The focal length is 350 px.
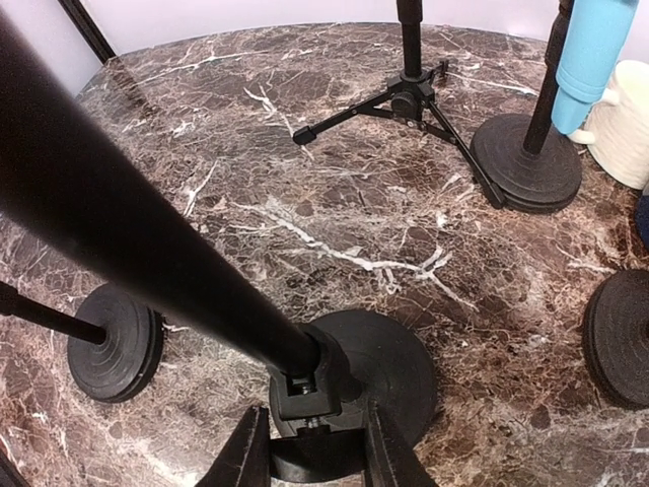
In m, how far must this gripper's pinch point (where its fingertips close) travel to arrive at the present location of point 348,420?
0.120

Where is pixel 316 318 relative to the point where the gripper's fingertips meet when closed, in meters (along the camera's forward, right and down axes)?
(0.140, 0.001, -0.002)

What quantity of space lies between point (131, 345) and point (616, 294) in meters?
0.383

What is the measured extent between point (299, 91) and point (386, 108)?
0.110 metres

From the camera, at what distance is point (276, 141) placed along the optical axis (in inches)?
13.61

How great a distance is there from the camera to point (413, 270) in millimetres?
252

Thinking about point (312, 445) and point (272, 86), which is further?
point (272, 86)

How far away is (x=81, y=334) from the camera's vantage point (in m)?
0.235

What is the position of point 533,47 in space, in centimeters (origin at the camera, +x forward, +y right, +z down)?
(34.8, 29.2, -26.2)

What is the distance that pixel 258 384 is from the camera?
237mm

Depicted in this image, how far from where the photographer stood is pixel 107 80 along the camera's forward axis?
553 millimetres

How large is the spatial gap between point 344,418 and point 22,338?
388mm

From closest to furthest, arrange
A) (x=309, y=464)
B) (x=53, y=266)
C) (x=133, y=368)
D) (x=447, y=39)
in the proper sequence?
(x=309, y=464)
(x=133, y=368)
(x=53, y=266)
(x=447, y=39)

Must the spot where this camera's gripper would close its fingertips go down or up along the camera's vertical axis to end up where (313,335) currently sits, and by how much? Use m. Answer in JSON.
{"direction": "up", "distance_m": 0.025}

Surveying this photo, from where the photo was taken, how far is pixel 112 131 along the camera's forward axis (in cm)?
44.6

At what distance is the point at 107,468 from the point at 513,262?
1.239 ft

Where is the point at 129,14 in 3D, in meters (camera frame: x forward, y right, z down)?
(0.539, -0.384, -0.474)

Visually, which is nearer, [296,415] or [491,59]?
[296,415]

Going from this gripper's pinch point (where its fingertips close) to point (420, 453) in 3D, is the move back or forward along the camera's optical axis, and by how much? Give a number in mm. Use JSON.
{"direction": "back", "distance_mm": 29}

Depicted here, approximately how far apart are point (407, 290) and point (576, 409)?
15.7cm

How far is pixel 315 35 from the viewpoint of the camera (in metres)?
0.439

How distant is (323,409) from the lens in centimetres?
8.8

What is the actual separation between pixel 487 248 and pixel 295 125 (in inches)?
8.89

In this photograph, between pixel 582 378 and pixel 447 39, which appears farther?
pixel 447 39

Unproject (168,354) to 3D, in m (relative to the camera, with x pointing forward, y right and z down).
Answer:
(0.261, -0.121, 0.091)

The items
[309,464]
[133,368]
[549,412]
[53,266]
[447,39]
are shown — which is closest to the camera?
[309,464]

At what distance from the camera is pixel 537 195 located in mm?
239
